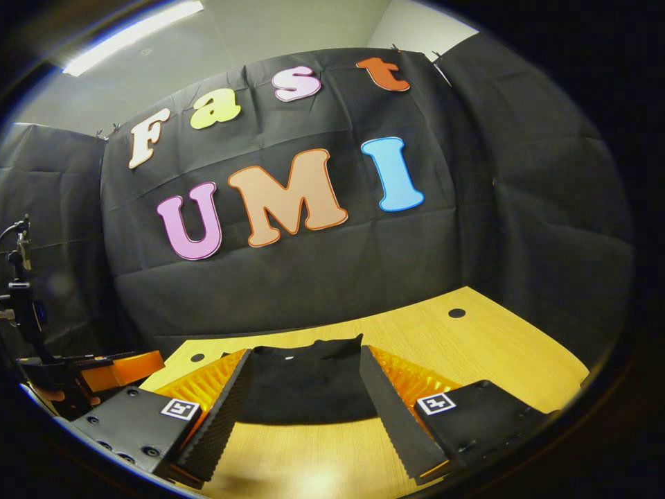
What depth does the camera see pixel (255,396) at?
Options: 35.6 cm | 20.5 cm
35.6 cm
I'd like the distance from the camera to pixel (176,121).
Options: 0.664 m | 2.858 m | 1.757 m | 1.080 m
0.664 m
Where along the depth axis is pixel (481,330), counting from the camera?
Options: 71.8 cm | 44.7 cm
44.7 cm
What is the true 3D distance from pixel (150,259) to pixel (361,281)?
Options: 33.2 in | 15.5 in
33.2 in
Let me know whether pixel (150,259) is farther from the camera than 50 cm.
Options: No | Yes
Yes
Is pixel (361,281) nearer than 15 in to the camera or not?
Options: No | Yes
No
